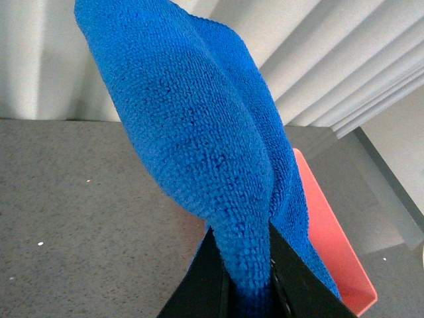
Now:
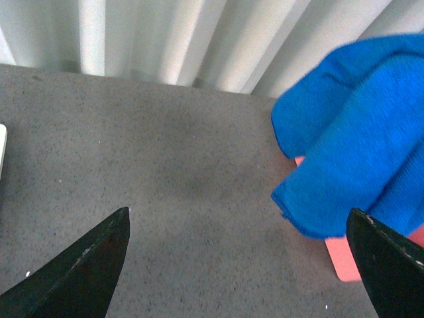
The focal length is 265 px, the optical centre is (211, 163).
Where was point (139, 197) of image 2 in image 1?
out of view
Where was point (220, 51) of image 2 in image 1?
[94, 77]
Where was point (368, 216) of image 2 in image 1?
on the gripper
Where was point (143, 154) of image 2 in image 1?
out of view
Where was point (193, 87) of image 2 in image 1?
[65, 119]
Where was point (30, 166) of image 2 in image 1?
out of view
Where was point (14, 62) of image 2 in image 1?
out of view
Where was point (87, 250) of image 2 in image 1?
on the gripper
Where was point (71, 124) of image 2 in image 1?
out of view
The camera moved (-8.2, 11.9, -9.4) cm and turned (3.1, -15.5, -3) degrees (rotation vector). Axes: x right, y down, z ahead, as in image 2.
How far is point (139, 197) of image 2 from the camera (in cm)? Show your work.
Match in image 1: out of view, so can't triangulate
Depth by eye ≈ 40.6 cm
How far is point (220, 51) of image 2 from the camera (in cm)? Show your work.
Match in image 1: (94, 77)
Lens distortion: small
Corrected for the turn = (94, 77) rotated by (-3.1, 15.5, 3) degrees = (177, 95)
Shift in y = 95 - 51 = 44 px
Pixels from centre = 95 - 163 = -68 px
Depth = (focal length * move down - pixels from centre * move ahead) / shift = (265 * 11.9 - (-68) * (-9.4)) / 44 = (3153.5 - 639.2) / 44 = 2514.3 / 44 = 57.1 cm
